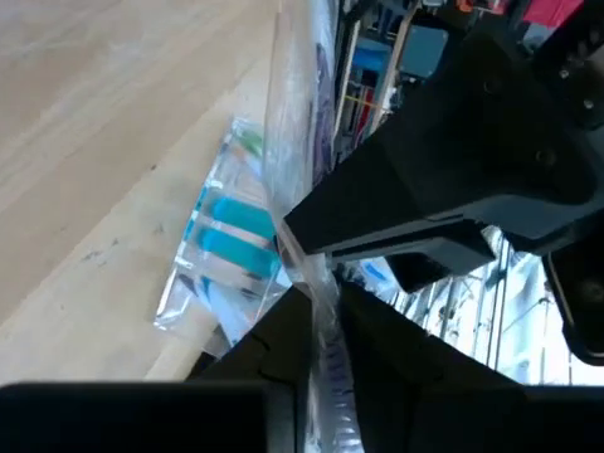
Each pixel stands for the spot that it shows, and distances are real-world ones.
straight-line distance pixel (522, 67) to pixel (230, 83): 9.3 inches
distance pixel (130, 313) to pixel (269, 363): 10.2 inches
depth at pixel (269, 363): 2.5 inches
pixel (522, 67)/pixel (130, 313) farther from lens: pixel (130, 313)
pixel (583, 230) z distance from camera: 5.6 inches
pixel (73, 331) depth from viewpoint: 9.1 inches
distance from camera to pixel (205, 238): 12.7 inches
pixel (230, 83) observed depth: 12.1 inches
